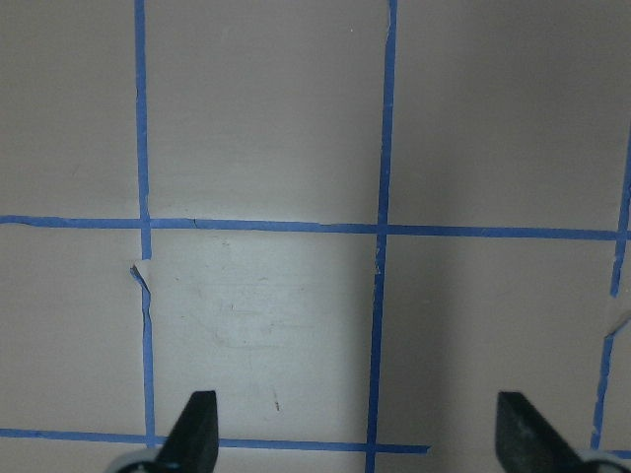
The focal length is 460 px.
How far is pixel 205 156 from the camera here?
457 millimetres

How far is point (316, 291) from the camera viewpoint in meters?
0.47

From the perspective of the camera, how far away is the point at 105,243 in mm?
472

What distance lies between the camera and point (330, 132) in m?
0.45

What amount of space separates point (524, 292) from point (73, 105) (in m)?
0.49

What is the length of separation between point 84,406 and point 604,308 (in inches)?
22.16

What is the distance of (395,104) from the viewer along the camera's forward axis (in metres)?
0.45

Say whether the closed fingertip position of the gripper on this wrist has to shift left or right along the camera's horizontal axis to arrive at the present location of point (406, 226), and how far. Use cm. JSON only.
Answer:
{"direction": "right", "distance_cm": 7.7}

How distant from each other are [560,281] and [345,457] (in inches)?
11.62

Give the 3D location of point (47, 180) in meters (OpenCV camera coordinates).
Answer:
(-0.275, -0.059, 0.464)

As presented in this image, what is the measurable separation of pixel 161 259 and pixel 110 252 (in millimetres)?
53

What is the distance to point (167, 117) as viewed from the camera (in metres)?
0.45

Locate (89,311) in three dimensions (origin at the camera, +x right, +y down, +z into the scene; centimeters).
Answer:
(-24.2, 7.8, 48.2)

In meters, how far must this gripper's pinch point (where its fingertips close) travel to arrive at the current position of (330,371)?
0.34

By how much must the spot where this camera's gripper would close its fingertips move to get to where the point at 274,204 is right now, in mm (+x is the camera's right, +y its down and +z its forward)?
(-57, -92, 303)

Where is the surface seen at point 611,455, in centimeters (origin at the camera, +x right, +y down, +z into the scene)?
(31.9, 23.7, 49.4)

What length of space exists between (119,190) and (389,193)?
27.3 centimetres

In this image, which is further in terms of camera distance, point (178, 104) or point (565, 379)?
point (565, 379)

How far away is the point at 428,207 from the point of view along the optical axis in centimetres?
46.0

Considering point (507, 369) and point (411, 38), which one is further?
point (507, 369)

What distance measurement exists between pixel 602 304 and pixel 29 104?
61.6cm

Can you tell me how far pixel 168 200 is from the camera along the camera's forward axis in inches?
18.29

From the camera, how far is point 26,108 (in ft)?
1.49

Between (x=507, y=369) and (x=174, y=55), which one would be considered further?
(x=507, y=369)

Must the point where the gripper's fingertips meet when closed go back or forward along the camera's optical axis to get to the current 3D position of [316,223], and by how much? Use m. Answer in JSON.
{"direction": "forward", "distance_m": 0.305}
